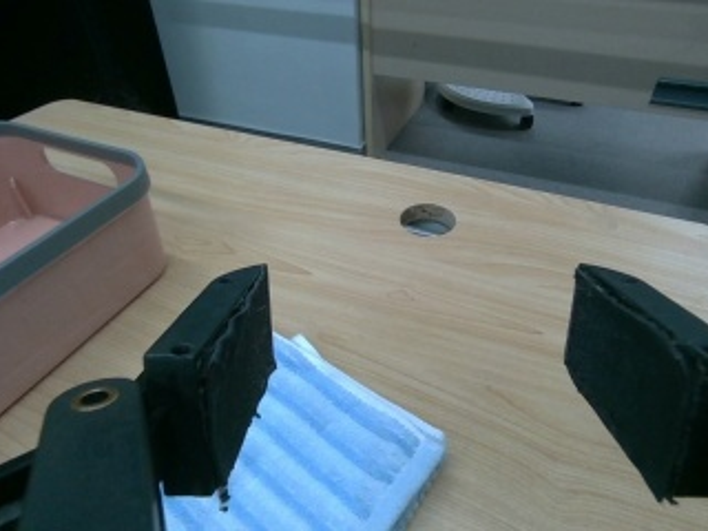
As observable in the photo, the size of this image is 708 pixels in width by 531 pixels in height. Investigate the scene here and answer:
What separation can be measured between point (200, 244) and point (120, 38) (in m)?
1.191

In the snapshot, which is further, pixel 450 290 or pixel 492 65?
pixel 492 65

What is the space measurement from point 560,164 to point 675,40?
54.5cm

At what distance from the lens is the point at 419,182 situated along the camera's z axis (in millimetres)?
468

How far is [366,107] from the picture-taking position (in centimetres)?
149.8

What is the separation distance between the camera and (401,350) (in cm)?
31.4

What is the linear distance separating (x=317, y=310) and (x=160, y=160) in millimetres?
294

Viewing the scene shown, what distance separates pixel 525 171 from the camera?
156.0 cm

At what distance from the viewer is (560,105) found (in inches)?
76.05

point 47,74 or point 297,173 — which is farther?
point 47,74

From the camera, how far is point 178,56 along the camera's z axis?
5.302ft

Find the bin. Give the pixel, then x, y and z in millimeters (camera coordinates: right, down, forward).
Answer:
(45, 266), at (-175, 1, 281)

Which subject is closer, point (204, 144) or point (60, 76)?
point (204, 144)

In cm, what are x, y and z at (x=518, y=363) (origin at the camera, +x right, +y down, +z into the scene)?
(10.5, 6.3, 30.1)

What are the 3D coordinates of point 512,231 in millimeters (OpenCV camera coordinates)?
(136, -29, 405)

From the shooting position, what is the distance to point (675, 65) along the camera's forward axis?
3.602 ft

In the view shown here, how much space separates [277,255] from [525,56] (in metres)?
1.137

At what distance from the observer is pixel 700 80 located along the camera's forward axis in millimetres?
1091
